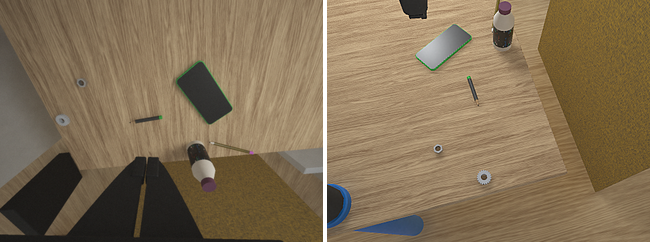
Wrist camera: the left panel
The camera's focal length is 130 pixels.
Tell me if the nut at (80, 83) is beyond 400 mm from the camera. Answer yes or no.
no
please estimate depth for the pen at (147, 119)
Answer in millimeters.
347 mm
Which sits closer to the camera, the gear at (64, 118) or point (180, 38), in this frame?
point (180, 38)
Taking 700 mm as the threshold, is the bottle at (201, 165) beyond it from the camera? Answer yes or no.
no
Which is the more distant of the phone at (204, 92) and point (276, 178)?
point (276, 178)
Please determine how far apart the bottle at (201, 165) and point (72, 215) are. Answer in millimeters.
2385 mm
